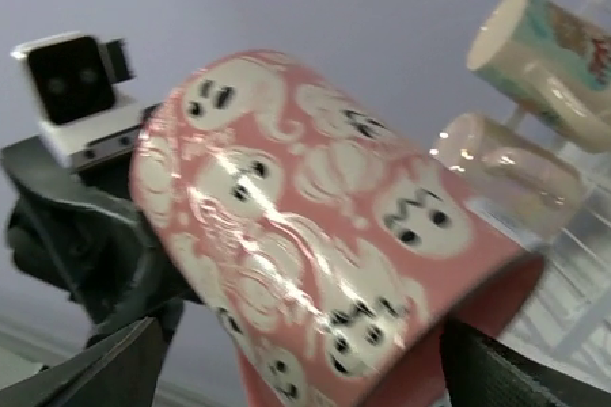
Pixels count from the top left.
- Current distance from fingertips to the cream mug seen at (565,50) (centimetres)? Roughly is fine.
= 37
